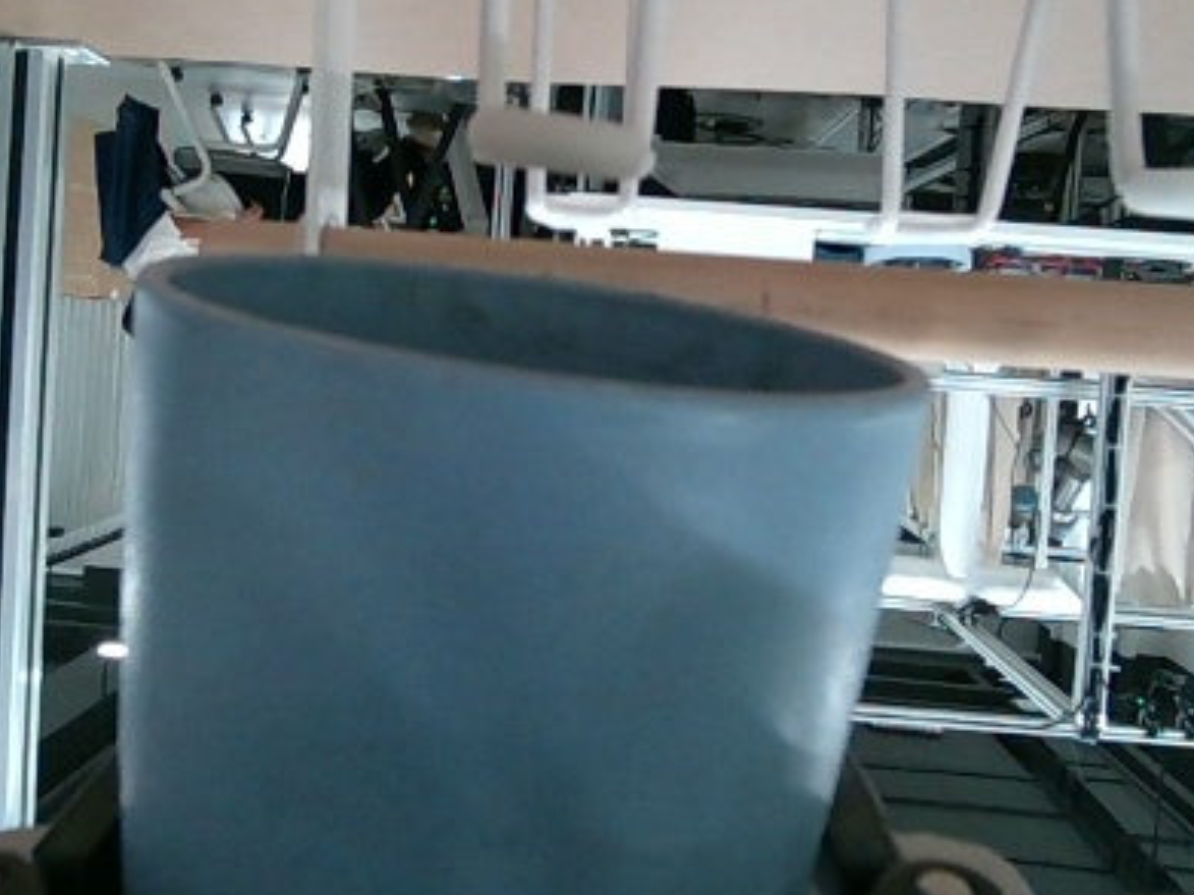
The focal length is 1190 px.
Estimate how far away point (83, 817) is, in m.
0.12
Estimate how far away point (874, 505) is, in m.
0.11
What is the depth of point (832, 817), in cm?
12.8
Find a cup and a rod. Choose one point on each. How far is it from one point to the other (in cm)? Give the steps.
Cup: at (493, 670), depth ~ 9.6 cm
Rod: at (1161, 325), depth ~ 16.7 cm
Difference across the image ~ 9.5 cm
Depth difference = 16.7 - 9.6 = 7.1 cm
Straight-line distance = sqrt(difference across the image**2 + depth difference**2) = sqrt(9.5**2 + 7.1**2) = 11.9 cm
